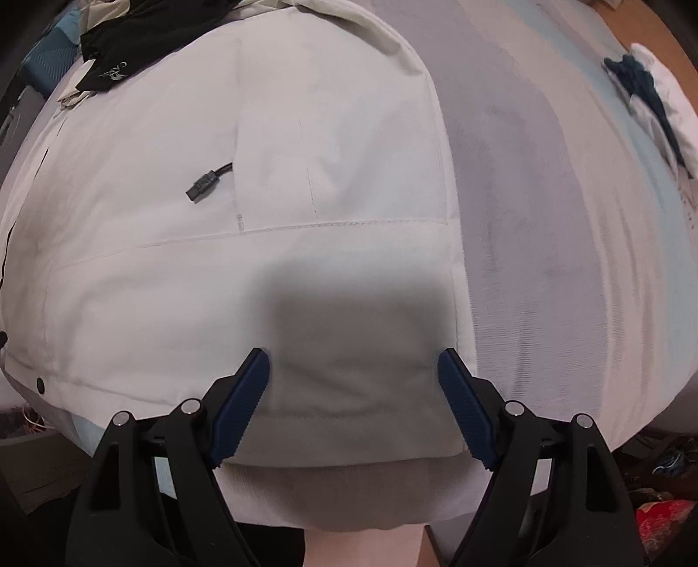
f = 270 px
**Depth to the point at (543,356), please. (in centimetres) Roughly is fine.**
13

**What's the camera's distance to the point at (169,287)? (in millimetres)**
123

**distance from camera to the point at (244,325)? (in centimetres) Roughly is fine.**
12

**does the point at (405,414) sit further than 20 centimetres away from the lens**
No

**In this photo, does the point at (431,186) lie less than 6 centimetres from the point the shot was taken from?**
No

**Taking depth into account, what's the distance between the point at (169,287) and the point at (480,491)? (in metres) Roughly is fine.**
0.22

